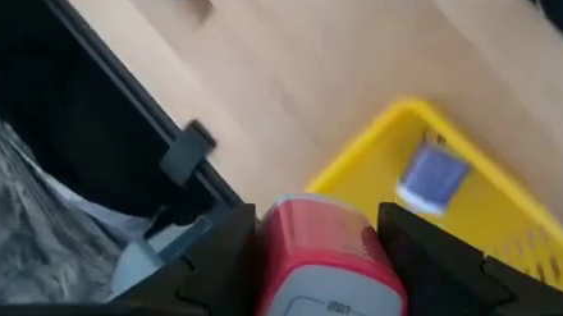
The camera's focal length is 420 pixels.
- How far does the camera sit from the red charger block at pixel 321,288?
- 7.8 cm
- Checking: how far is pixel 356,261 from my camera right now?
- 7.8 cm
- Determine whether the yellow bin at pixel 511,218 is positioned farther from the camera than pixel 256,63.
- nope
- Distance of the yellow bin at pixel 511,218 relative to the red charger block at pixel 321,288?
- 18.5 cm
- Where along the depth axis is pixel 367,232, counting from the camera?
- 9.6 cm
- For this image, determine the depth of pixel 288,284.
- 7.7 cm
- Judging by depth only, is pixel 444,28 nearer to the viewer than pixel 309,278?
- nope
